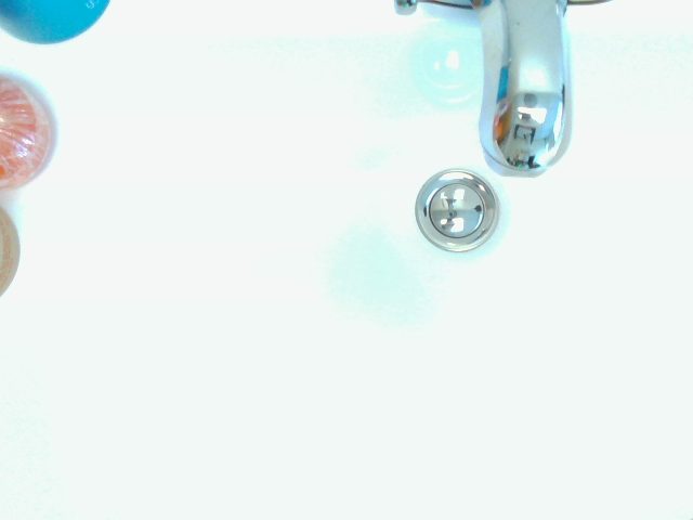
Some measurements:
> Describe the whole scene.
A bright, overexposed view looks down on a white basin with a shiny chrome faucet at the top and a round metal drain below it. Along the left side, a blue object, a reddish-orange object and a tan object are partly in view.
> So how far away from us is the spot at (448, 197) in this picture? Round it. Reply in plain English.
It's roughly 50 cm from the lens.
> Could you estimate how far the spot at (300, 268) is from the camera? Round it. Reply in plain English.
Depth: 51 cm.
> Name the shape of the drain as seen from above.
Round
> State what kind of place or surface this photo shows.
It shows a bright white sink basin.
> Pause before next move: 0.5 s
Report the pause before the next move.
0.5 s
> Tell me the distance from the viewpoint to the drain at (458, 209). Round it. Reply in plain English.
50 cm or so.
